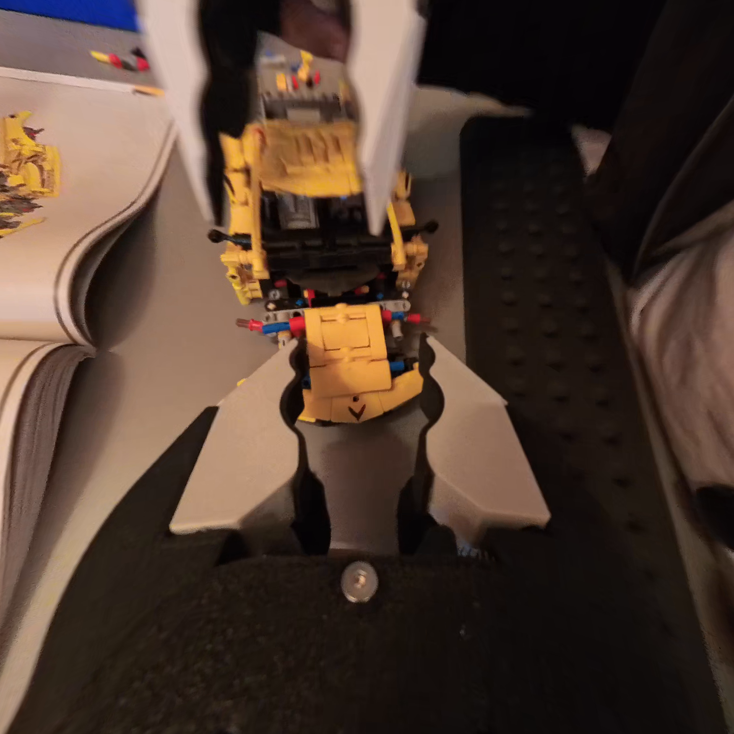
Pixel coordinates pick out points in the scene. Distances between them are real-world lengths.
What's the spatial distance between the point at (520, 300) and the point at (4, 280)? 11 in.
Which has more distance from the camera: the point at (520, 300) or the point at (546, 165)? The point at (546, 165).
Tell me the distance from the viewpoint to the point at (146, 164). 9 in.
